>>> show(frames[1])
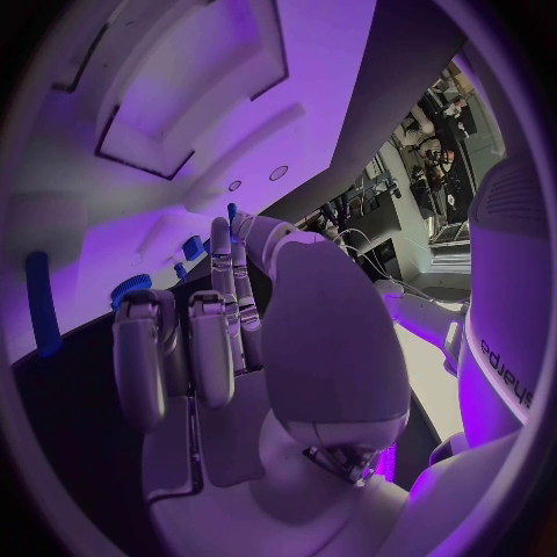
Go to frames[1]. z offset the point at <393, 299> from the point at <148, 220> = 30.3 cm
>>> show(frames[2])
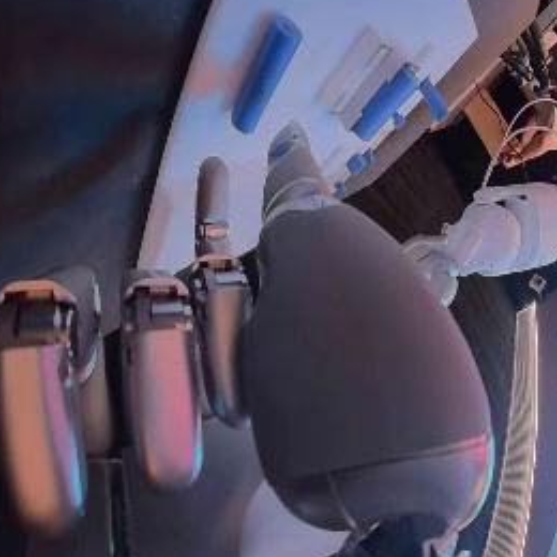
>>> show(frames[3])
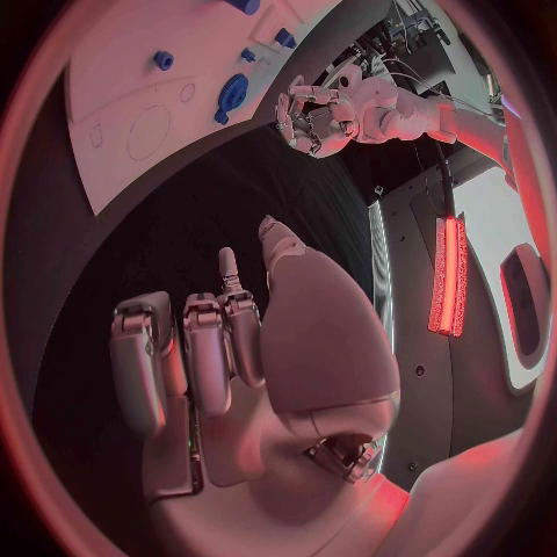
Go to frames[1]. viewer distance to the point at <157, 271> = 19.7 cm
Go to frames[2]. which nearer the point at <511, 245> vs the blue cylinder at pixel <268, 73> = the blue cylinder at pixel <268, 73>
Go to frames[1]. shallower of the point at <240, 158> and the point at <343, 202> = the point at <240, 158>
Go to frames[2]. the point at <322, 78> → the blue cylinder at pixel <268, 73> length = 7.4 cm
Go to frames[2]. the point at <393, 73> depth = 17.3 cm
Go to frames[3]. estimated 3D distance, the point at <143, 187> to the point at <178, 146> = 8.1 cm
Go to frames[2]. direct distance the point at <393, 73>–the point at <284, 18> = 11.4 cm
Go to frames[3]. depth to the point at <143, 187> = 19.2 cm
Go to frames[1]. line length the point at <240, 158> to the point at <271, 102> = 3.9 cm
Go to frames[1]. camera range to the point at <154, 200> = 8.7 cm
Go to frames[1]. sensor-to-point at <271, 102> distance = 7.1 cm
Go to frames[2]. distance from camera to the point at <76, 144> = 9.4 cm
